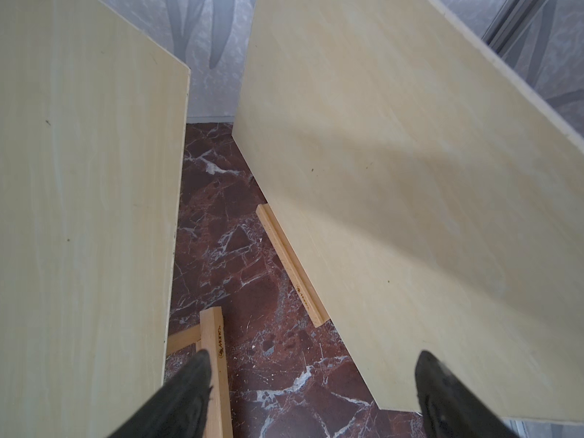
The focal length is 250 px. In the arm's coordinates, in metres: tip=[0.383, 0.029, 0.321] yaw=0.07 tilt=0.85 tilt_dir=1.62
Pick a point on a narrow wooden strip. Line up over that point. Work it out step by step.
Narrow wooden strip: pixel (290, 266)
Where the gripper would land: (307, 336)
Offset right in the picture ~ -0.027 m
Offset up in the picture ~ 0.089 m
Picture right, in the arm's axes = (cos(yaw), sin(yaw)) = (cos(0.07), sin(0.07)) = (0.998, 0.070)
Picture up, in the arm's axes = (-sin(yaw), cos(yaw)) = (-0.070, 0.998)
Move = offset right * picture right + offset up * picture up = -0.027 * (0.998, 0.070) + 0.089 * (-0.070, 0.998) = (-0.033, 0.087) m
Target = tip + move = (0.383, 0.029) + (-0.033, 0.087) = (0.350, 0.116) m
Length of the move = sqrt((-0.033)**2 + 0.087**2) = 0.093 m
Lined up already (within 0.02 m)? 0.093 >= 0.02, so no
